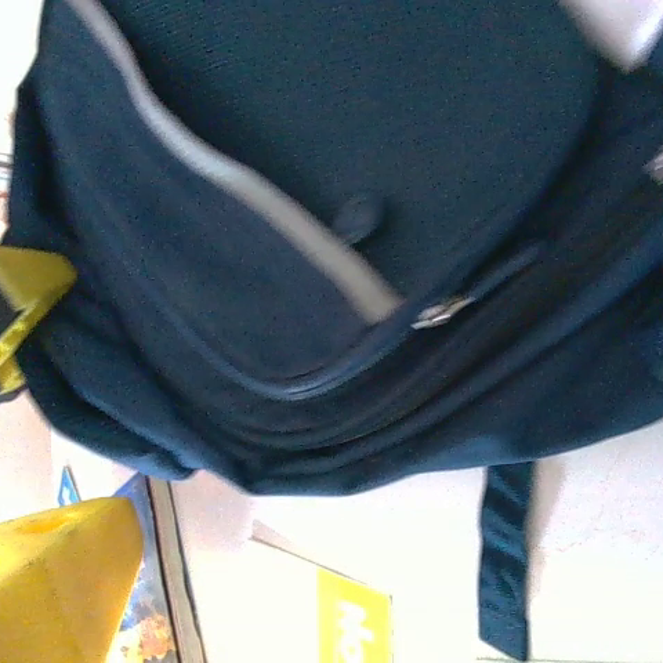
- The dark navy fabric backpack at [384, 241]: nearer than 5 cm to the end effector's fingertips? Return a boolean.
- false
